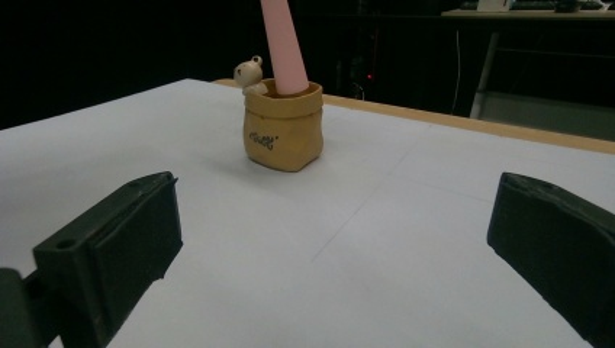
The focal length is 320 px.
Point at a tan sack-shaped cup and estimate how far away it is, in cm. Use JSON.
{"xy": [283, 129], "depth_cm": 29.7}
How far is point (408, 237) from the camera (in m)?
0.233
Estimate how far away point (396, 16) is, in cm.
105.2
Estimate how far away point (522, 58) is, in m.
1.390
